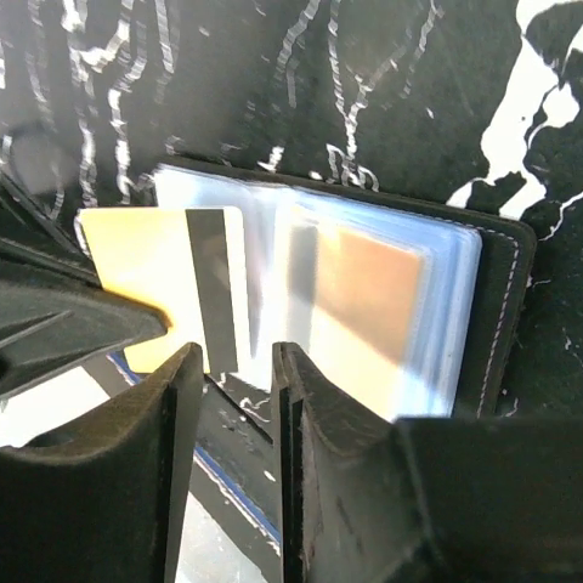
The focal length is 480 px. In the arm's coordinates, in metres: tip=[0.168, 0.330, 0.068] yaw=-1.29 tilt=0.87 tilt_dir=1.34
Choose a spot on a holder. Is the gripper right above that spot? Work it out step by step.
Holder: pixel (505, 310)
Going straight down, the gripper lands at: (309, 310)
Gap right in the image ~ 0.062 m
Gap up in the image ~ 0.024 m
Image right, in the arm's axes = (cos(yaw), sin(yaw)) = (cos(-1.29), sin(-1.29)) = (0.277, -0.961)
Image up, in the arm's axes = (-sin(yaw), cos(yaw)) = (0.961, 0.277)
Move = gap right * image right + gap up * image up = 0.062 * (0.277, -0.961) + 0.024 * (0.961, 0.277) = (0.040, -0.053) m
New position = tip + move = (0.168, 0.330) + (0.040, -0.053) = (0.208, 0.277) m
Length of the move = sqrt(0.040**2 + (-0.053)**2) = 0.066 m
Lined up (within 0.02 m)? 0.066 >= 0.02, so no
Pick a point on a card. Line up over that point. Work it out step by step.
Card: pixel (146, 286)
Going straight down, the gripper lands at: (309, 310)
Gap right in the image ~ -0.048 m
Gap up in the image ~ 0.004 m
Image right, in the arm's axes = (cos(yaw), sin(yaw)) = (cos(-1.29), sin(-1.29)) = (0.277, -0.961)
Image up, in the arm's axes = (-sin(yaw), cos(yaw)) = (0.961, 0.277)
Move = gap right * image right + gap up * image up = -0.048 * (0.277, -0.961) + 0.004 * (0.961, 0.277) = (-0.009, 0.047) m
New position = tip + move = (0.168, 0.330) + (-0.009, 0.047) = (0.159, 0.377) m
Length of the move = sqrt((-0.009)**2 + 0.047**2) = 0.048 m
Lined up to begin with (within 0.02 m)? 0.048 >= 0.02, so no
